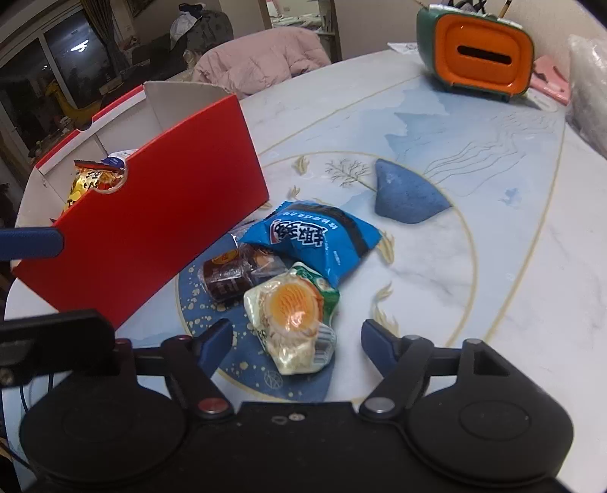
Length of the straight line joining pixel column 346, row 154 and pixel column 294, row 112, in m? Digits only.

0.138

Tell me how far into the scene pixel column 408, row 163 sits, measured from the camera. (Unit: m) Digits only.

0.259

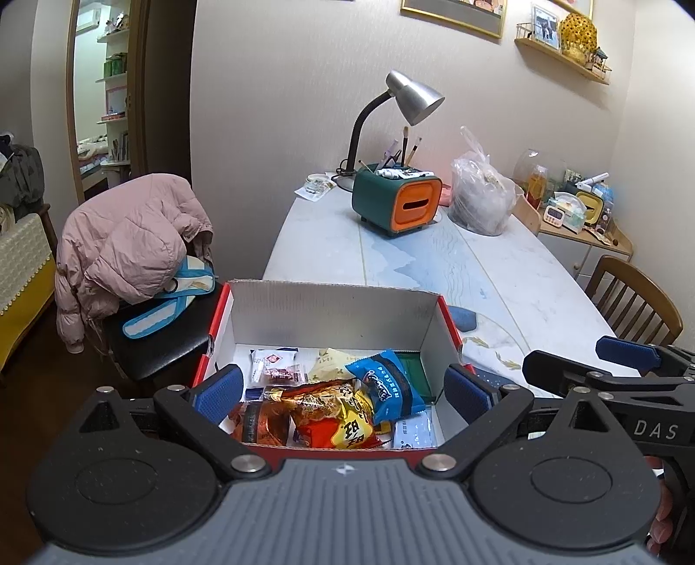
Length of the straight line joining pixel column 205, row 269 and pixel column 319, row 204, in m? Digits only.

0.450

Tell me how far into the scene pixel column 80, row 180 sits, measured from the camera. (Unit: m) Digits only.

1.408

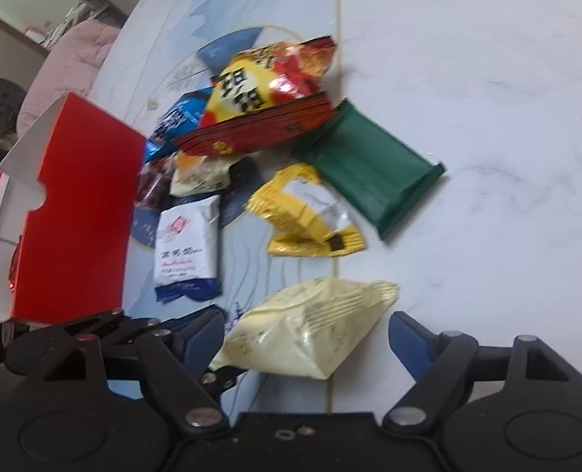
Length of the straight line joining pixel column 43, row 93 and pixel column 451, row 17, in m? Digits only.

1.171

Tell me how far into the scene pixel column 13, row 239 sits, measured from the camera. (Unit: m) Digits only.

0.393

